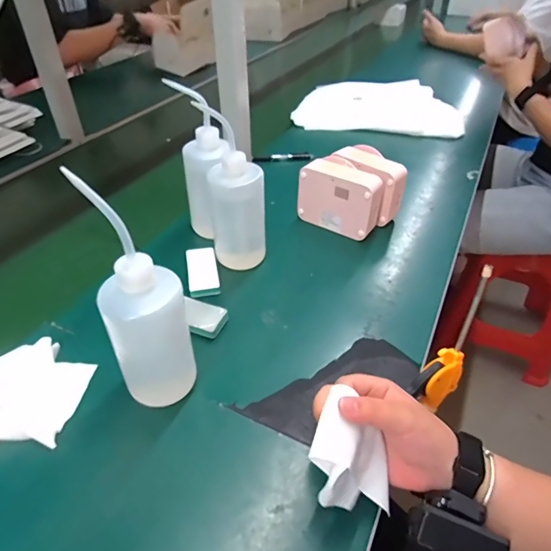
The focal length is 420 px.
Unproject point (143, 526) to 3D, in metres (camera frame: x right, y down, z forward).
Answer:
(-0.115, 0.220, 0.371)

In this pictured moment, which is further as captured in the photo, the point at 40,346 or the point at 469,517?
the point at 40,346

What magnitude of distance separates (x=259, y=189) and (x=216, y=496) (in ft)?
1.206

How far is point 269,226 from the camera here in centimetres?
71.1

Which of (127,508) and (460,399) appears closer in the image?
(127,508)

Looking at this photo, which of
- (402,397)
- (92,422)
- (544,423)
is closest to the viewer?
(402,397)

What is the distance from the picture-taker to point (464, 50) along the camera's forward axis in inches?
60.53

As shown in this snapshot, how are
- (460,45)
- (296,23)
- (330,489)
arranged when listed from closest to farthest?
(330,489) < (460,45) < (296,23)

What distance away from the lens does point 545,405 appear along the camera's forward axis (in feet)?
4.149

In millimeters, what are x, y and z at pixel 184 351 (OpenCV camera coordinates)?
(-91, 77, 424)

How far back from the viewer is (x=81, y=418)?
0.441 meters

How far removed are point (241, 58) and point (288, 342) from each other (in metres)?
0.464

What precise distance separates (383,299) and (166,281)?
0.312 m

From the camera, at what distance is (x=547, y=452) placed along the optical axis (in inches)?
48.99

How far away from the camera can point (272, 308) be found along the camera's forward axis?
0.573 m

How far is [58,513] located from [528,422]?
1.332 metres

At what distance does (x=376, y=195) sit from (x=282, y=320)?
0.250m

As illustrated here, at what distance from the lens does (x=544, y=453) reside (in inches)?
49.23

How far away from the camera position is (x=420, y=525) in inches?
13.01

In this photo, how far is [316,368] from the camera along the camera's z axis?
0.499 meters

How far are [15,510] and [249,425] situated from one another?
218 millimetres

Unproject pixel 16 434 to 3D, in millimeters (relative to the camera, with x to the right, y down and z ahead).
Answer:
(-256, 157, 418)

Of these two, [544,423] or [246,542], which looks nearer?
[246,542]
